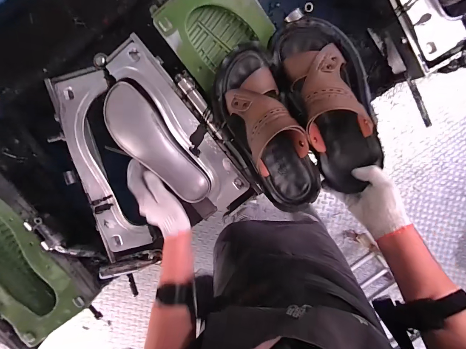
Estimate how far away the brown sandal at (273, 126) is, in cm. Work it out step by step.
Opposite edges: (226, 55), (298, 209)
Real size ≈ 28.7 cm
Size in the image = sqrt((298 - 226)^2 + (209 - 55)^2) = 170 px
Focal length ≈ 260 px
Distance from the camera = focal length * real size / size in the image = 260 * 28.7 / 170 = 43.9 cm
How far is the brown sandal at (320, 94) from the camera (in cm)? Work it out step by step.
Opposite edges: (300, 17), (361, 192)
Real size ≈ 29.4 cm
Size in the image = sqrt((361 - 300)^2 + (192 - 17)^2) = 185 px
Distance from the camera = focal length * real size / size in the image = 260 * 29.4 / 185 = 41.3 cm
